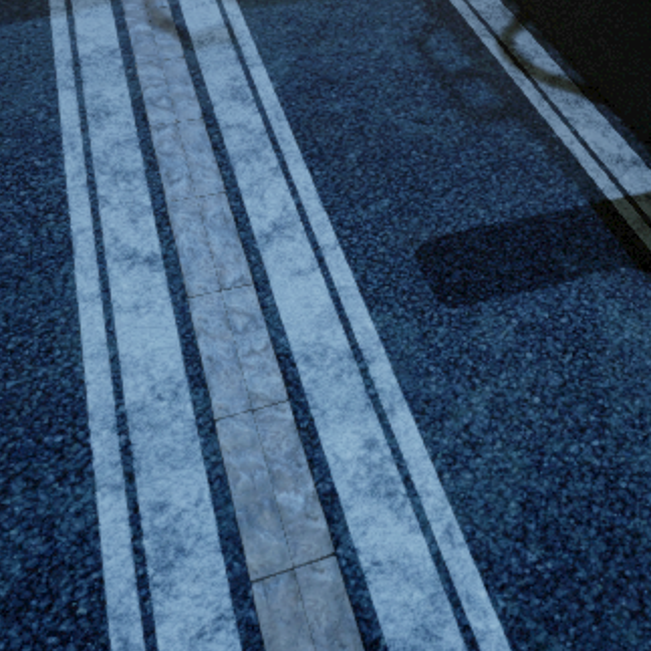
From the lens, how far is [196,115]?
7.33m

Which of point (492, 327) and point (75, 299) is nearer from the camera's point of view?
point (492, 327)

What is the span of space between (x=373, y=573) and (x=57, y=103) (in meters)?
6.08

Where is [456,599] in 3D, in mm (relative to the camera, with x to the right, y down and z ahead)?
(844, 1750, 3946)

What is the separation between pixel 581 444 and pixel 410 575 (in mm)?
1628

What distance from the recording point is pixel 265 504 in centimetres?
444

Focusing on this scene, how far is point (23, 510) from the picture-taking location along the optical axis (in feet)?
15.0

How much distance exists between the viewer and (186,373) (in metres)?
5.24

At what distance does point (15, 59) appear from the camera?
8134 millimetres

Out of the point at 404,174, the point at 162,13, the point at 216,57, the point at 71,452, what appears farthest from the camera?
the point at 162,13

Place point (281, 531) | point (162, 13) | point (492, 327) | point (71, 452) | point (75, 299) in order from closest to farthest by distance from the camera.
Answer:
point (281, 531)
point (71, 452)
point (492, 327)
point (75, 299)
point (162, 13)

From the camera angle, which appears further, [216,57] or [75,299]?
[216,57]

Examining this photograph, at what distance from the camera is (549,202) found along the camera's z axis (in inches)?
248

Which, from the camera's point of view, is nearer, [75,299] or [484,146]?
[75,299]

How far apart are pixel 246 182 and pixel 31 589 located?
4026 millimetres

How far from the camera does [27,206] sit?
6.51 metres

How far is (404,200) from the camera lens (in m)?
6.39

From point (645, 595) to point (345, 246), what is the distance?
3780 millimetres

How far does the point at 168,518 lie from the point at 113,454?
0.67m

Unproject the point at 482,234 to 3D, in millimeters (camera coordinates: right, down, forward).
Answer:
(1525, -859, 6036)

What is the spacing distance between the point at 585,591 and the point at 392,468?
1538 millimetres

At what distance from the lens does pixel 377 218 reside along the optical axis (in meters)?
6.24

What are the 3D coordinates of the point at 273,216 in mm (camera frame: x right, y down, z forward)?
(-441, -1012, 6308)
